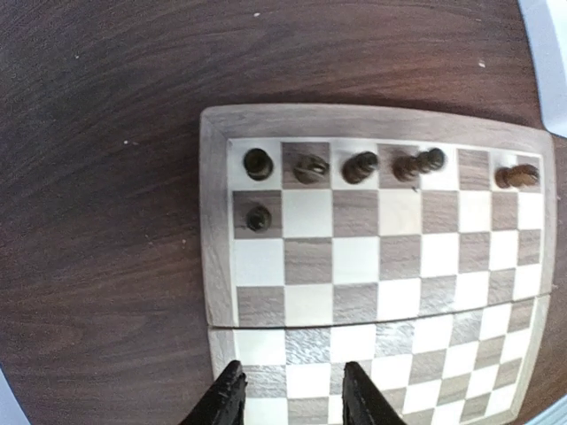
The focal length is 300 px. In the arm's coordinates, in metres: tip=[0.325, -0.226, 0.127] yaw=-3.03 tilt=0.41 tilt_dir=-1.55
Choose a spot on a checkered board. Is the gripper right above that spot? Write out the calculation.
Checkered board: at (383, 248)
Going straight down, the gripper lands at: (289, 302)
Error right in the image ≈ 0.060 m
Error up in the image ≈ 0.035 m
Image right, in the arm's axes = (cos(yaw), sin(yaw)) = (cos(-3.03), sin(-3.03)) = (-0.994, -0.111)
Image up, in the arm's axes = (-sin(yaw), cos(yaw)) = (0.111, -0.994)
Move = error right × image right + error up × image up = 0.060 × (-0.994, -0.111) + 0.035 × (0.111, -0.994) = (-0.056, -0.041) m
New position = tip + move = (0.325, -0.226) + (-0.056, -0.041) = (0.269, -0.267) m
Distance to move = √((-0.056)² + (-0.041)²) = 0.069 m
Lined up (within 0.02 m)? 0.069 ≥ 0.02, so no
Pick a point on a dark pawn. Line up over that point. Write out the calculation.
Dark pawn: at (361, 166)
Going straight down, the gripper lands at: (289, 302)
Error right in the image ≈ 0.036 m
Error up in the image ≈ 0.080 m
Image right, in the arm's axes = (cos(yaw), sin(yaw)) = (cos(-3.03), sin(-3.03)) = (-0.994, -0.111)
Image up, in the arm's axes = (-sin(yaw), cos(yaw)) = (0.111, -0.994)
Move = error right × image right + error up × image up = 0.036 × (-0.994, -0.111) + 0.080 × (0.111, -0.994) = (-0.027, -0.084) m
New position = tip + move = (0.325, -0.226) + (-0.027, -0.084) = (0.298, -0.310) m
Distance to move = √((-0.027)² + (-0.084)²) = 0.088 m
Lined up before the move (within 0.02 m)? 0.088 ≥ 0.02, so no
